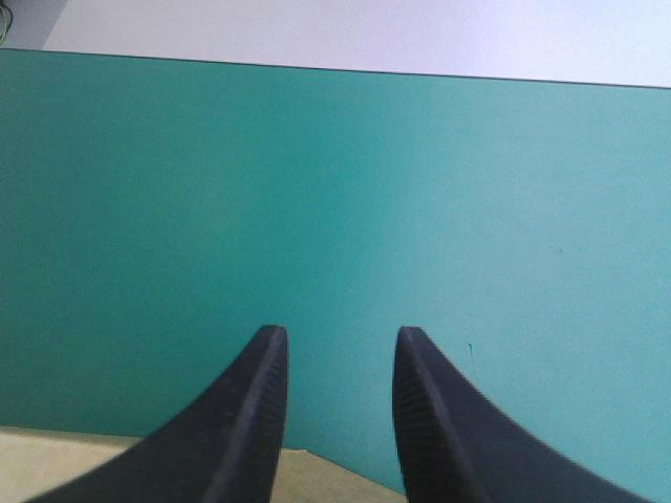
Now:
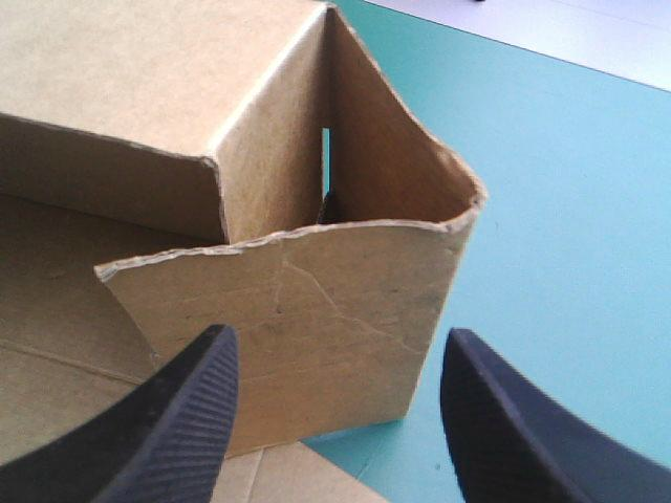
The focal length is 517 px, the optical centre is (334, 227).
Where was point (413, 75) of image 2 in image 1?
[358, 160]
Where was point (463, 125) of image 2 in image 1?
[422, 215]
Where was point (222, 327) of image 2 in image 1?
on the gripper
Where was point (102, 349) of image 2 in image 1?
out of view
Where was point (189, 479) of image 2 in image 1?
on the gripper
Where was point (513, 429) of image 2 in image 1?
on the gripper
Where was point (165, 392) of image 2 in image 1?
on the gripper
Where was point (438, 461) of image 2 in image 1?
out of view
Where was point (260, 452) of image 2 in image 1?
out of view
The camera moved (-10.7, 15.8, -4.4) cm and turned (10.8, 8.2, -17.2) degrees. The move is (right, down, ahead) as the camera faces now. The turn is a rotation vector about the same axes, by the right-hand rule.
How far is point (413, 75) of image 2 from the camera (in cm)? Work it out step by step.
In image 1: (358, 160)
Lens distortion: small
Corrected for the turn = (358, 160) rotated by (-10.8, -8.2, 17.2) degrees = (289, 256)
Parallax in y = 256 - 75 = 181 px
Pixels from centre = 256 - 227 = 29 px
Depth = (focal length * move down - pixels from centre * move ahead) / parallax = (517 * 15.8 - 29 * (-4.4)) / 181 = (8168.6 - (-127.6)) / 181 = 8296.2 / 181 = 45.8 cm
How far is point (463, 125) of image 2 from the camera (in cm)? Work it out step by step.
In image 1: (422, 215)
Lens distortion: small
Corrected for the turn = (422, 215) rotated by (-10.8, -8.2, 17.2) degrees = (334, 327)
Parallax in y = 327 - 125 = 202 px
Pixels from centre = 327 - 227 = 100 px
Depth = (focal length * move down - pixels from centre * move ahead) / parallax = (517 * 15.8 - 100 * (-4.4)) / 202 = (8168.6 - (-440)) / 202 = 8608.6 / 202 = 42.6 cm
